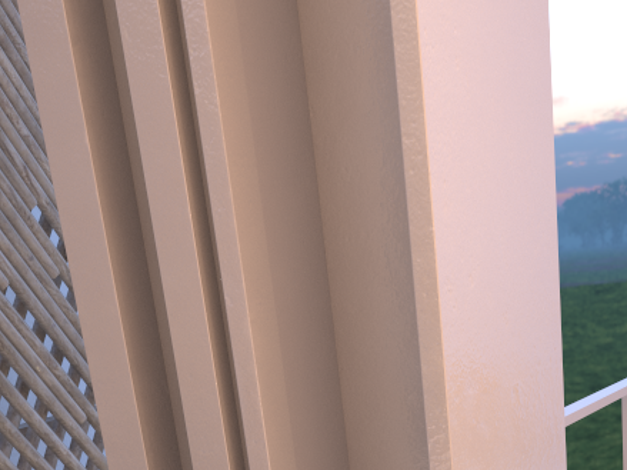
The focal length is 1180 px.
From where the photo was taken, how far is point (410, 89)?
0.46m

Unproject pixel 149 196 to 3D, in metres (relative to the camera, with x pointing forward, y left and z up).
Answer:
(0.51, 0.06, 0.01)

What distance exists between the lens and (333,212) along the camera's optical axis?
0.55m

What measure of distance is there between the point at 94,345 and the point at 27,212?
8.48ft

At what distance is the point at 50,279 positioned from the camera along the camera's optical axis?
3.08 m

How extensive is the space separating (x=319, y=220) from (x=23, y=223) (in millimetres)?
2553

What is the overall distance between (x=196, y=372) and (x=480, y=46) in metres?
0.16

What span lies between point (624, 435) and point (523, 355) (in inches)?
25.6

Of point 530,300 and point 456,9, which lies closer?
point 456,9

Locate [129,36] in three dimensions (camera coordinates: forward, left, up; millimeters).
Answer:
(507, 64, 63)

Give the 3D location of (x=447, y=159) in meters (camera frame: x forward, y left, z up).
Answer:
(0.47, -0.05, 0.03)

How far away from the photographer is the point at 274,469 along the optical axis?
0.49m

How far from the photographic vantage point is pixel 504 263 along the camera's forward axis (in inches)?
20.4

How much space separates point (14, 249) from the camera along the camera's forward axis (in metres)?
2.98

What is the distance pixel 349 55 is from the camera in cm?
55

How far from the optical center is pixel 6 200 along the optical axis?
298cm

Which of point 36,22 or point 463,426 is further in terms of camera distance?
point 36,22

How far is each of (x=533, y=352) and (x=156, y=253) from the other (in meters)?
0.16

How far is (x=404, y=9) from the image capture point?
0.46 m

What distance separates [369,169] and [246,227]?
7 centimetres

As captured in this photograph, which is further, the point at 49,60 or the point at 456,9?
the point at 49,60

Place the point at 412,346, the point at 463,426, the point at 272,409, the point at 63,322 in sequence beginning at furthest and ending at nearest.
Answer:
1. the point at 63,322
2. the point at 412,346
3. the point at 272,409
4. the point at 463,426

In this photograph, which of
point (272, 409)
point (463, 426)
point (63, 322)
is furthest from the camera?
point (63, 322)
